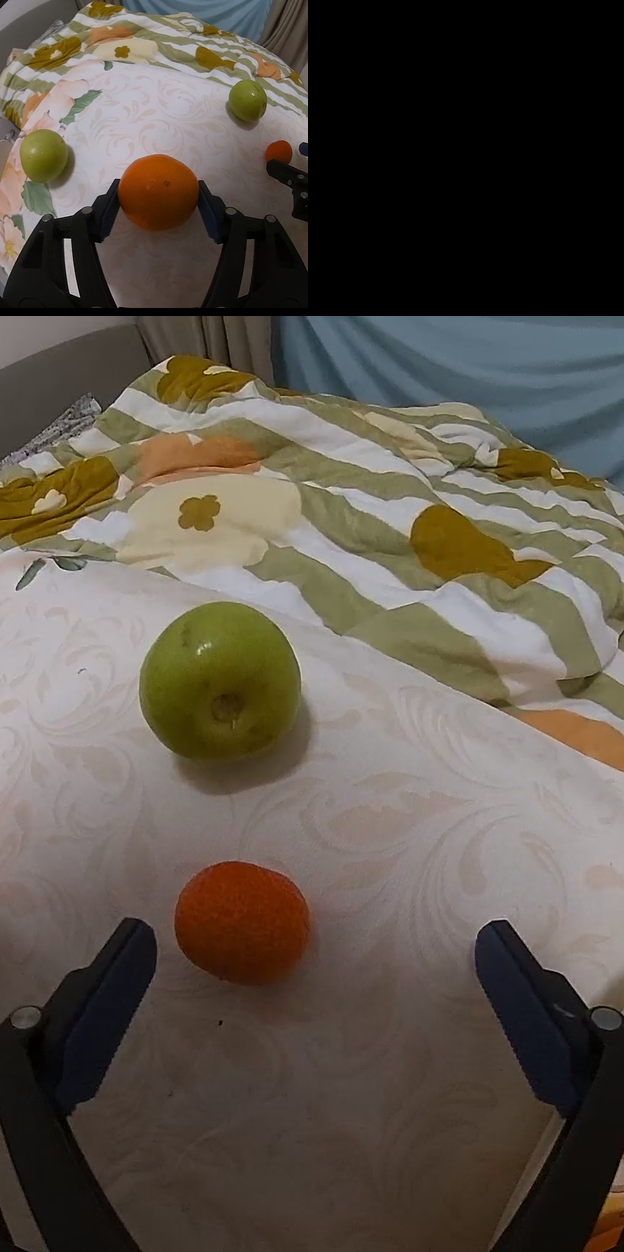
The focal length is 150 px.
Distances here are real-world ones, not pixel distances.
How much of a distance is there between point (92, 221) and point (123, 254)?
6.6 centimetres

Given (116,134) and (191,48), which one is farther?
(191,48)

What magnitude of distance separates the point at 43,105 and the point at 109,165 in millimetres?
160

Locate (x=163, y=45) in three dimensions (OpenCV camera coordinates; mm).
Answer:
(33, -441, 475)

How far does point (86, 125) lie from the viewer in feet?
0.52

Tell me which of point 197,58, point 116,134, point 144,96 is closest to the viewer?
point 116,134

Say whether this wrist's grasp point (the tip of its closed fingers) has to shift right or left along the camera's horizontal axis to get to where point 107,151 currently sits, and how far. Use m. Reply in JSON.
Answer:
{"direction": "left", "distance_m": 0.054}

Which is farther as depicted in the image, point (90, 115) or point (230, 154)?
point (90, 115)

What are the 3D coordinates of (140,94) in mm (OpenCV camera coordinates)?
(-18, -76, 176)

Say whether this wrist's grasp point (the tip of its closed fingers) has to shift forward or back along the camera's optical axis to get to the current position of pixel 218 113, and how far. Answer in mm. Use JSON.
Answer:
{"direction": "forward", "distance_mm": 32}

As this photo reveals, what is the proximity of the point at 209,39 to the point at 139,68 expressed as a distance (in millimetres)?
745

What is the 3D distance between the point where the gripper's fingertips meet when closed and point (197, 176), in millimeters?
38

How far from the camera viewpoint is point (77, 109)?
17.0 centimetres

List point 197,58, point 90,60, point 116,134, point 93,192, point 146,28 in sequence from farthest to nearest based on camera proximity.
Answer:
point 146,28 → point 197,58 → point 90,60 → point 116,134 → point 93,192

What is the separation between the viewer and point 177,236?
0.379 ft

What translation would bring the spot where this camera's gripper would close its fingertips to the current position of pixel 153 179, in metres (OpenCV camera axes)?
(-0.005, -0.011, -0.043)

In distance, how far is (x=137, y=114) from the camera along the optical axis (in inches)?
6.45

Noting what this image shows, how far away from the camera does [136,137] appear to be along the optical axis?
153 millimetres

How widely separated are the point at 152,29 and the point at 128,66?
0.60 metres

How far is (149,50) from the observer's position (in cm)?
47.6

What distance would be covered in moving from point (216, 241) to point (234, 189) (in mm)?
83

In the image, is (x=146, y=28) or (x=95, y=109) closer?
(x=95, y=109)

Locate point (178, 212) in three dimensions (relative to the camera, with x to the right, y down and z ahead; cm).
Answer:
(1.6, 3.9, 8.9)

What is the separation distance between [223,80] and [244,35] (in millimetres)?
1095

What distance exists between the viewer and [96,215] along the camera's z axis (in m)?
0.07

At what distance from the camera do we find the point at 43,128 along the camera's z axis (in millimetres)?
160

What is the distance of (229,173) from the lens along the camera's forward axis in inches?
5.37
